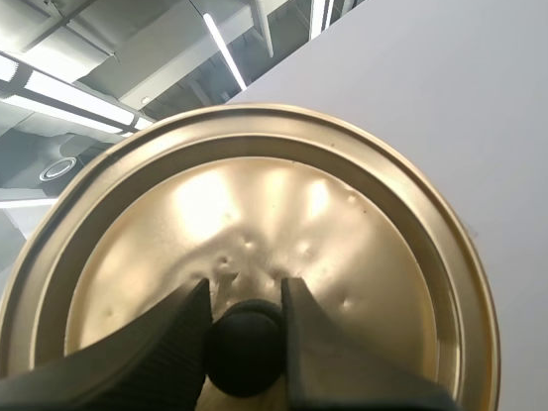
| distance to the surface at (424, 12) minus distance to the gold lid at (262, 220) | 32.1 centimeters |
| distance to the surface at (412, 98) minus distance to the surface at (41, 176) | -261.1 centimeters |
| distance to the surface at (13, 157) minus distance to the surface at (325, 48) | 248.0 centimeters |
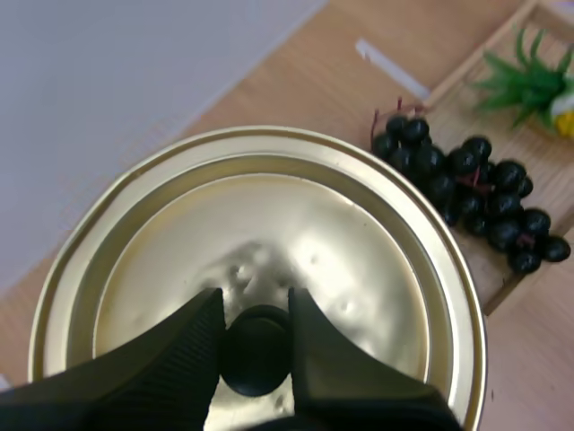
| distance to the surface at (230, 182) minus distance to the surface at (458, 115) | -11.2 centimeters |
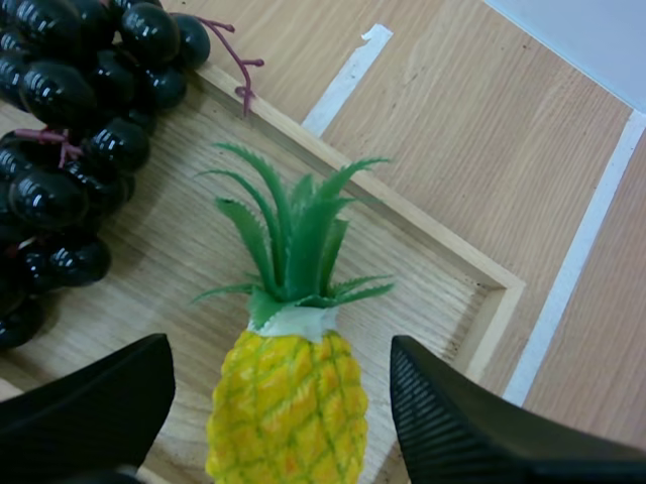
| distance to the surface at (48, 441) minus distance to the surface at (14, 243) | -6.8 centimeters |
